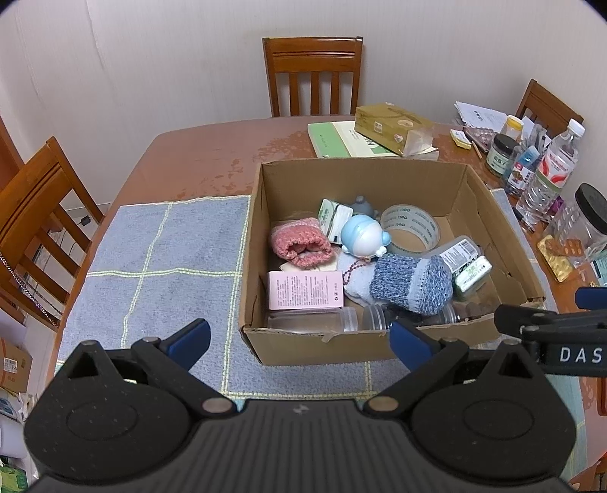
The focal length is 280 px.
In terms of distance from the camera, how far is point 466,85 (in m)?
0.975

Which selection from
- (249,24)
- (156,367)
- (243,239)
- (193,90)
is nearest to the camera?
(156,367)

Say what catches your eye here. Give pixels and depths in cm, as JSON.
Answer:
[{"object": "reddish-brown tabletop", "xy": [213, 151], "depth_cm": 55.4}, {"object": "grey-blue cloth", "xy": [159, 265], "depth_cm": 37.1}]

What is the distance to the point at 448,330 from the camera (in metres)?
0.204

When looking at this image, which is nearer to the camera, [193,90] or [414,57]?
[414,57]

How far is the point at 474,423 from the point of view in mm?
46

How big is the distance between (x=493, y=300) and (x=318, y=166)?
282 mm

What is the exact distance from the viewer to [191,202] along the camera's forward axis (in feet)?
1.475

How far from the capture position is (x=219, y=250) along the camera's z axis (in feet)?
1.260

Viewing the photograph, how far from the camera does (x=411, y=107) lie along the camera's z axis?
1106mm

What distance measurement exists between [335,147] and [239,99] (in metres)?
0.818

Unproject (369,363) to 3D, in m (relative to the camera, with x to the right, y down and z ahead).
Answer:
(0.075, 0.118, 0.285)

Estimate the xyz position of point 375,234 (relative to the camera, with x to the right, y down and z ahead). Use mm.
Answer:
(79, -21, 291)

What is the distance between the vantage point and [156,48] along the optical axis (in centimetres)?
83.1

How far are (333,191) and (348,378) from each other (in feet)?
0.768

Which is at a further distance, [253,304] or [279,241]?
[279,241]

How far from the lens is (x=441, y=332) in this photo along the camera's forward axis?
20.4cm

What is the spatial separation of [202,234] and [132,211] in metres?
0.174
